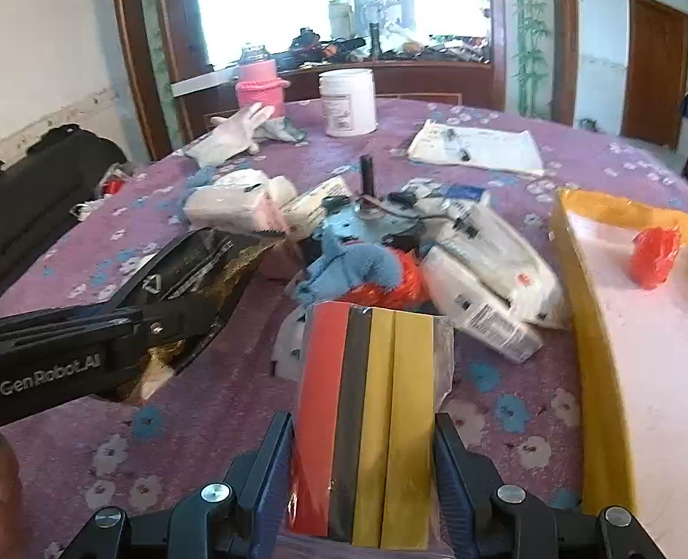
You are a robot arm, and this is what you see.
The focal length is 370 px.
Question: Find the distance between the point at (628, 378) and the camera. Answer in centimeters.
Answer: 15.5 cm

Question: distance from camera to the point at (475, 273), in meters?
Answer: 0.167 m

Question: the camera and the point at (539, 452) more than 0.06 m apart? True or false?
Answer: true

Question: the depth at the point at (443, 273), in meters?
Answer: 0.163 m

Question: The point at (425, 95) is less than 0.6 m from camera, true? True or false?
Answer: false

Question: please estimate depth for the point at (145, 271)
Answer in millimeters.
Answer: 154 mm

